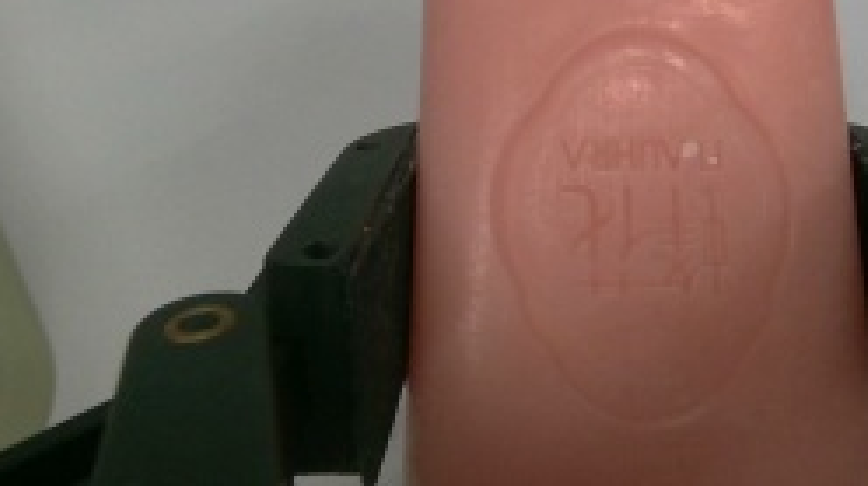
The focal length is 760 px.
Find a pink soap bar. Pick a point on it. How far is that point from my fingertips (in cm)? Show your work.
Where the fingertips would meet: pixel (611, 187), depth: about 11.4 cm
Pink soap bar: pixel (642, 421), depth: about 7.6 cm
Ahead = object depth - fingertip depth = 7.6 - 11.4 = -3.8 cm
Right of the fingertips: about 0.0 cm
Down from the fingertips: about 2.1 cm
Straight-line distance = sqrt(ahead^2 + right^2 + down^2) = sqrt((-3.8)^2 + 0.0^2 + 2.1^2) = 4.3 cm
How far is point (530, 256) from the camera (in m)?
0.078
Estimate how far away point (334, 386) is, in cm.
6.9
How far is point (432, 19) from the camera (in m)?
0.086
